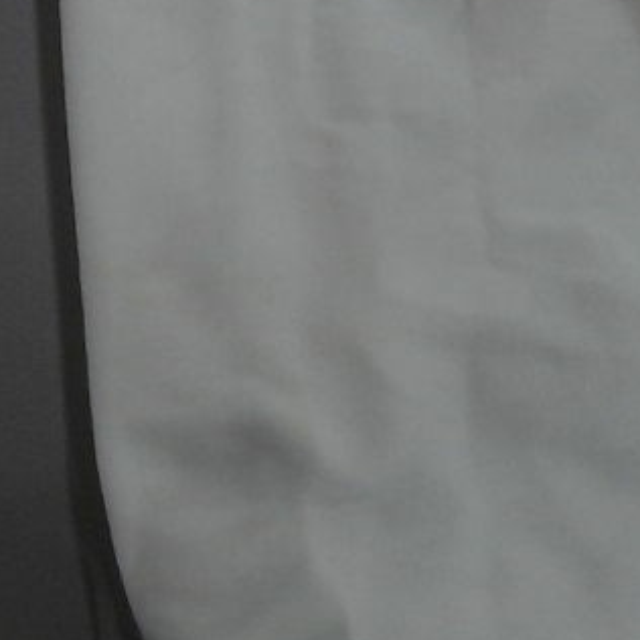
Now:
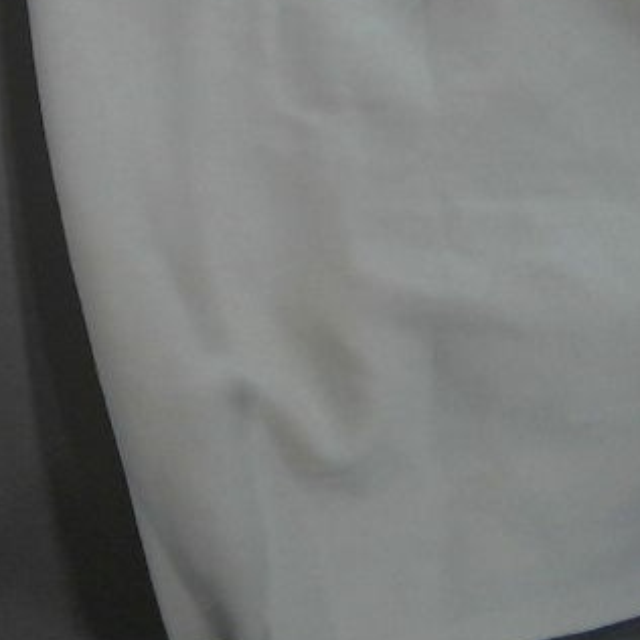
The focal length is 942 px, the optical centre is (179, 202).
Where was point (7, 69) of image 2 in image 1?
[46, 76]
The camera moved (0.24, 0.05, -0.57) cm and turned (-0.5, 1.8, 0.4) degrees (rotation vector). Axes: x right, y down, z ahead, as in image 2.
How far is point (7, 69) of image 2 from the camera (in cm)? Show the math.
Match in image 1: (46, 76)
Lens distortion: small
Corrected for the turn = (46, 76) rotated by (0.5, -1.8, -0.4) degrees = (15, 68)
Shift in x = 15 - 7 = 8 px, too small to triangulate
Depth: about 18.2 cm
